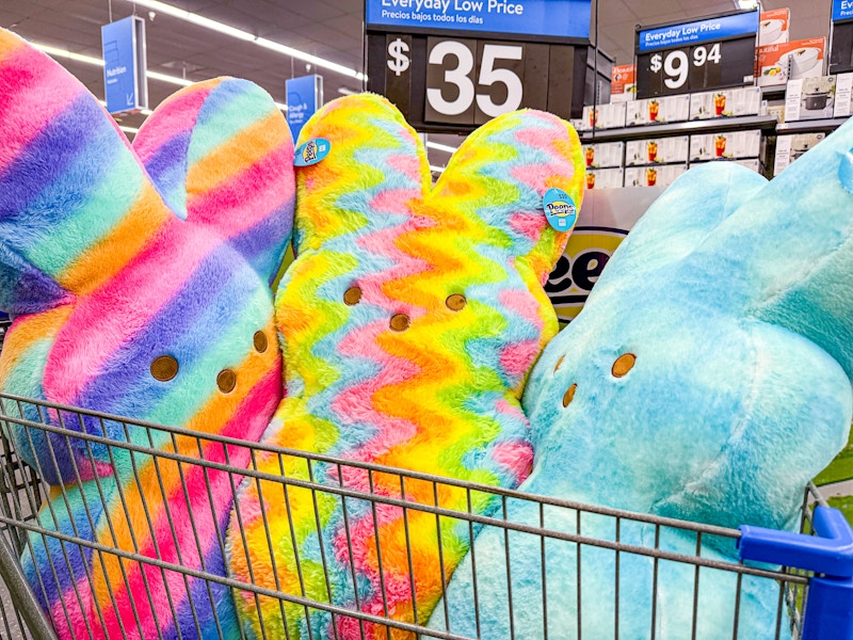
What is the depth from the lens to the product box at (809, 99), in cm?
305.7
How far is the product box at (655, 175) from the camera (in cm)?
308.8
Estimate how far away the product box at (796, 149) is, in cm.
305.9
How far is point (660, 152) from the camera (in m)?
3.086
